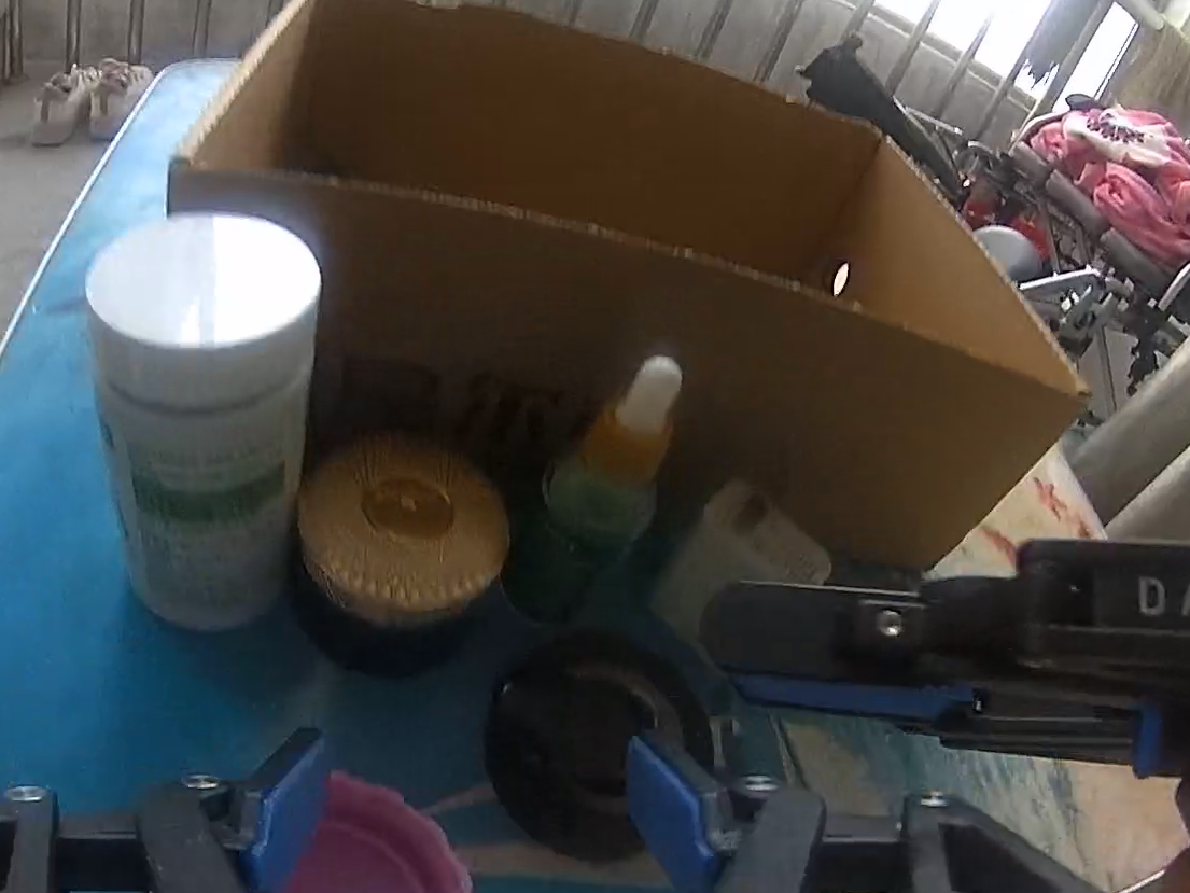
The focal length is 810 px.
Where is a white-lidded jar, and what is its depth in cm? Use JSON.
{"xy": [200, 301], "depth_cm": 15.1}
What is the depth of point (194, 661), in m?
0.22
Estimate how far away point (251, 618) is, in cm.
22.3
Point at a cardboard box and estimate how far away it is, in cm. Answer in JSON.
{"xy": [882, 403], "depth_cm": 23.0}
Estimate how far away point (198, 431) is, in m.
0.16
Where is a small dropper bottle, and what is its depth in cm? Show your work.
Pixel: (601, 496)
Opposite edges: (564, 457), (646, 528)
Apparent span = √((646 − 564)² + (528 − 457)²) = 108 px
True span ≈ 3.0 cm
Depth = focal length × true span ÷ apparent span = 810 × 3.0 ÷ 108 = 22.5 cm
